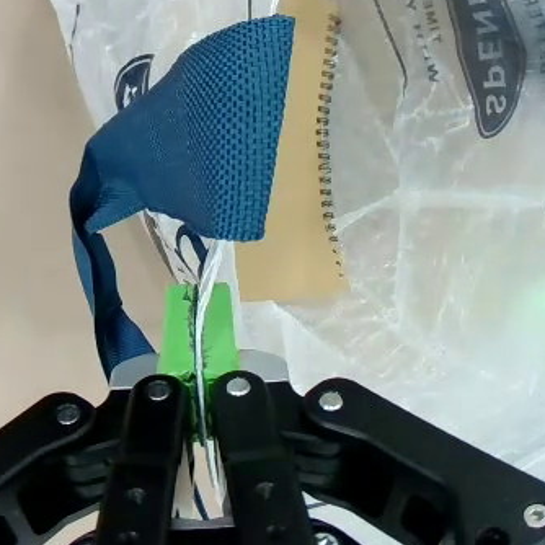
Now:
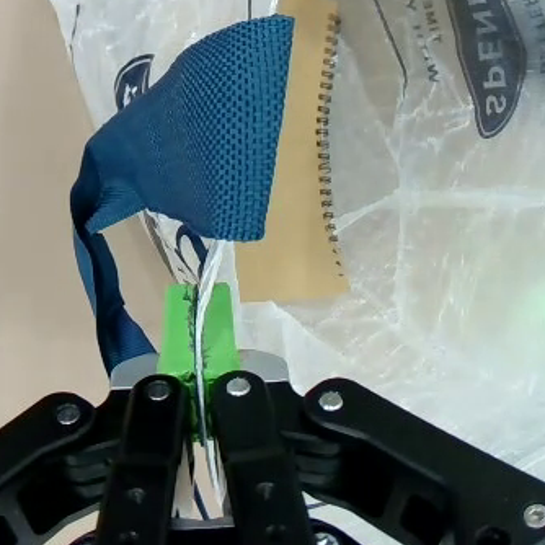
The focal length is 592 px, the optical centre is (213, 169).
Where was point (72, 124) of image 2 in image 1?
[72, 125]
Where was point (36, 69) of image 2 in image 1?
[35, 70]
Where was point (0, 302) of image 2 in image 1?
[0, 302]
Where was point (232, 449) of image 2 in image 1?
on the gripper
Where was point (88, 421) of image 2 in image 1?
on the gripper
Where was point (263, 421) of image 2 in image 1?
on the gripper
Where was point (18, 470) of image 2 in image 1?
on the gripper
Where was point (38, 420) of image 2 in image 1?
on the gripper
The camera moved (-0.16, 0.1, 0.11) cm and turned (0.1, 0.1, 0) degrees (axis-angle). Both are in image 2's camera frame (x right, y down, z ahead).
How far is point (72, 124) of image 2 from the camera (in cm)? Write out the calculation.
In image 1: (72, 125)
Lens distortion: small
With the camera's turn undone = (72, 125) rotated by (-0.1, -0.1, 0) degrees = (71, 126)
Shift in y = 126 − 124 = 2 px, too small to triangulate
Estimated depth ≈ 36.9 cm
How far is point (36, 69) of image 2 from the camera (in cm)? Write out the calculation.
In image 1: (35, 70)
Lens distortion: too large to triangulate
Estimated depth ≈ 35.9 cm
